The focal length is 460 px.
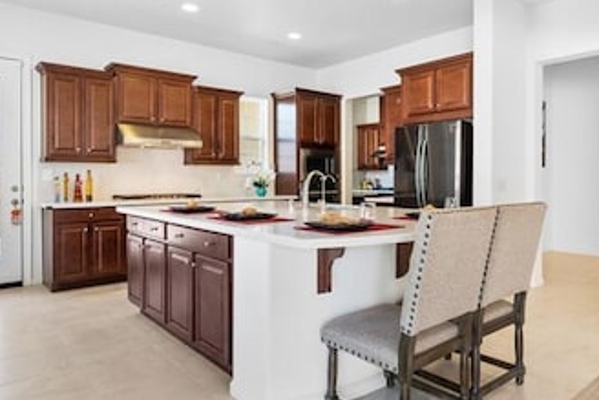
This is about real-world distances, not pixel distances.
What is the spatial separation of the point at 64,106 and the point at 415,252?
4.41 metres

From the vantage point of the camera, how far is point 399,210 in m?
3.33

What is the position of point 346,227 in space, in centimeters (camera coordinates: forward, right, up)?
(222, 24, -13)

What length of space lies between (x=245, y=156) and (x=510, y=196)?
149 inches

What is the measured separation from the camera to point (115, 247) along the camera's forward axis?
196 inches

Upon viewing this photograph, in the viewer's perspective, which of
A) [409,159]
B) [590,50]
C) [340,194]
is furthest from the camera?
[340,194]

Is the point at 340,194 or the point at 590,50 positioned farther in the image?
the point at 340,194

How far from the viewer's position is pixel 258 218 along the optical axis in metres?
2.77

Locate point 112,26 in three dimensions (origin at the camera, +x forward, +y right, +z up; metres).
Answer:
(5.39, -2.05, 1.97)

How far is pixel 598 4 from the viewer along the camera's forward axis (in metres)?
3.80

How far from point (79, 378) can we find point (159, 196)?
10.6ft

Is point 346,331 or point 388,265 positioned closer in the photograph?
point 346,331

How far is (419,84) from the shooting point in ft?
16.2

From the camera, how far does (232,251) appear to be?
2.44m

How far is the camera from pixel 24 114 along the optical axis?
4943mm

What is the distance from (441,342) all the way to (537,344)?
4.75 ft

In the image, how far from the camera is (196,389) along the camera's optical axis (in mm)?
2513

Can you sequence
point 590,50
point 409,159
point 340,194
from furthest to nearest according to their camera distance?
point 340,194
point 409,159
point 590,50

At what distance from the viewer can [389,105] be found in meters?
5.90

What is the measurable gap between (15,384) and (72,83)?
10.7ft

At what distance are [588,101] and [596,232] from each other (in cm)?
179

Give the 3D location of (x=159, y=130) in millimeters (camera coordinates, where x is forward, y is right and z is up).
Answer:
(5456, -1542, 808)

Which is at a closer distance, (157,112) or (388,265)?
(388,265)
